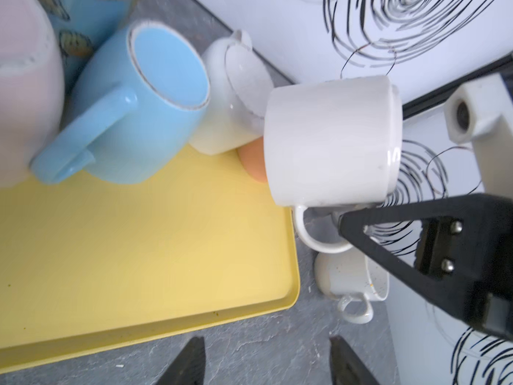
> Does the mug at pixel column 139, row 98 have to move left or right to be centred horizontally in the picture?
Right
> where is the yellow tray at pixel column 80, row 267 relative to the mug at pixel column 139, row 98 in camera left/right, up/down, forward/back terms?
Left by 6.3 cm, down by 10.0 cm, forward by 3.8 cm
